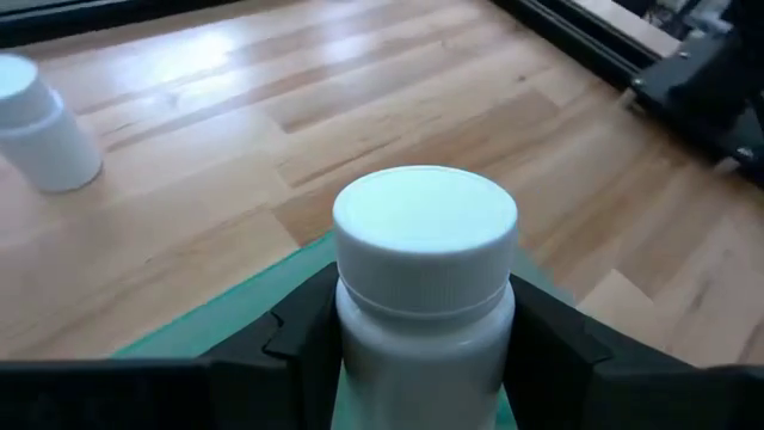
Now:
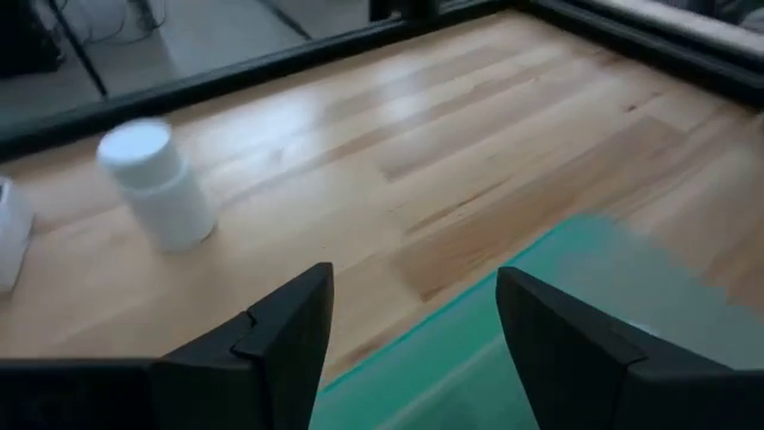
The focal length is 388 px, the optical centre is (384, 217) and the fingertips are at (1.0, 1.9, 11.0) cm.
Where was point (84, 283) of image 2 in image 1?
out of view
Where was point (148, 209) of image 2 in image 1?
[16, 150]
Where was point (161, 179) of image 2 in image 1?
[28, 120]
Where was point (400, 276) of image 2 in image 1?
[280, 226]
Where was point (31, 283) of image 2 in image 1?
out of view
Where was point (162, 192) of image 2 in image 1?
[33, 133]
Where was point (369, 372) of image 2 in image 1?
[224, 303]
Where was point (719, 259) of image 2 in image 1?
[559, 220]
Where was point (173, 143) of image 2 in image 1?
[45, 81]
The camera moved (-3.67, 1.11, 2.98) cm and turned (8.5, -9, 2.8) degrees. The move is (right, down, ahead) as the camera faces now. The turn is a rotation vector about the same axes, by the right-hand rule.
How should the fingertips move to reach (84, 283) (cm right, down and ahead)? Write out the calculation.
Same point in image 1: out of view, so can't triangulate
Depth: about 22.9 cm
Right of the camera: about -18.0 cm
Down from the camera: about 3.9 cm
From the fingertips = (right, down, depth) - fingertips = (-18.0, 3.9, 22.9) - (1.0, 1.9, 11.0) = (-19.0, 2.0, 11.9) cm
If I closed now, would that point be between the fingertips? no
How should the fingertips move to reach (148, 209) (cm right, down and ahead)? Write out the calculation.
Same point in image 1: (16, 150)
Lens distortion: small, but there's too little parallax to triangulate reliably
Depth: about 21.8 cm
Right of the camera = (x - centre x) * depth / focal length = (148 - 384) * 21.8 / 388 = -13.3 cm
Down from the camera = (y - centre y) * depth / focal length = (209 - 217) * 21.8 / 388 = -0.4 cm
From the fingertips = (right, down, depth) - fingertips = (-13.3, -0.4, 21.8) - (1.0, 1.9, 11.0) = (-14.3, -2.3, 10.8) cm
If I closed now, would that point be between the fingertips? no
